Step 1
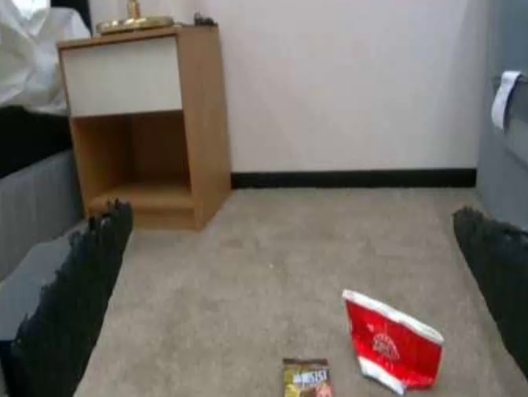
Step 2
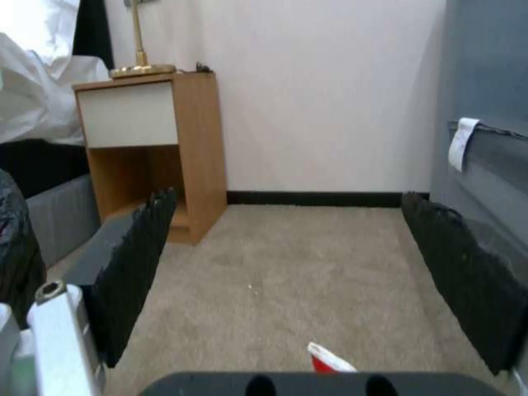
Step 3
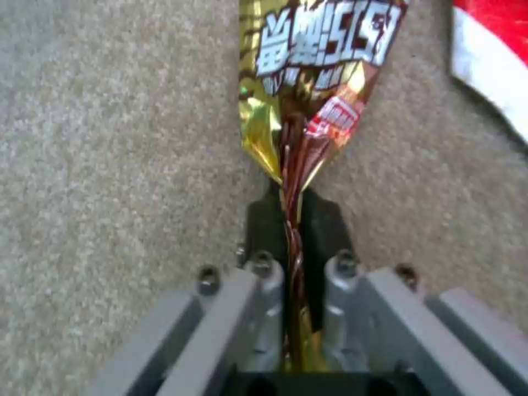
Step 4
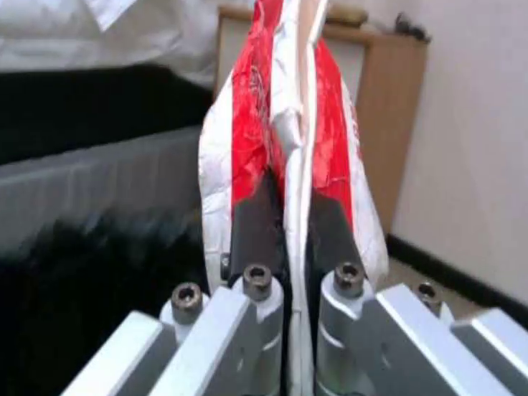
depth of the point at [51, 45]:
60cm
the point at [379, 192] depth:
84cm
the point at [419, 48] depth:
80cm
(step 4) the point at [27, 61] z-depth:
59cm
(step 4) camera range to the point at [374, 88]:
68cm
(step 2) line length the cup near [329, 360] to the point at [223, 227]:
69cm
